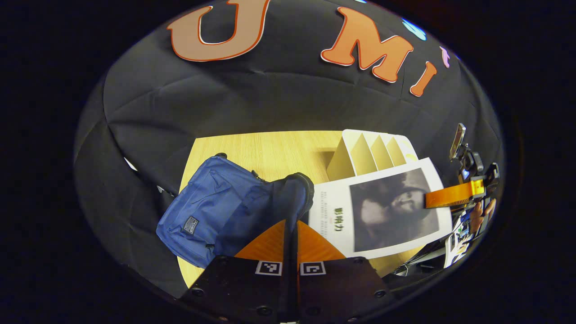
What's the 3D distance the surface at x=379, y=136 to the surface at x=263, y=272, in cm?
roughly 55.7 cm

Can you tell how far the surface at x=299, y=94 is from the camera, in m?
0.457 m from the camera.

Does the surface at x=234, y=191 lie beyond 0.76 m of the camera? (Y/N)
N

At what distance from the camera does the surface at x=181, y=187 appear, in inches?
That's 16.5 in.

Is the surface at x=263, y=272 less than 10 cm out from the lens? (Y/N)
Y

